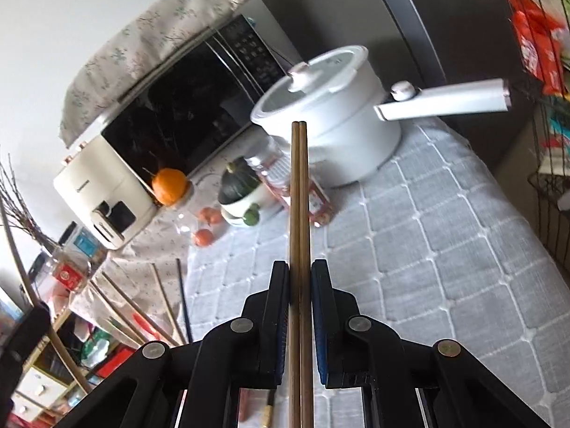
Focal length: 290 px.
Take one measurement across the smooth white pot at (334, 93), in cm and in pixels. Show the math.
True size ≈ 21.7 cm
Edge pixels: (300, 65), (353, 181)
Apparent size = √((353 - 300)² + (181 - 65)²) = 128 px
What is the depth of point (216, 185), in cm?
67.2
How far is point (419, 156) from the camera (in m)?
0.447
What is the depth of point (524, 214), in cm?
52.8
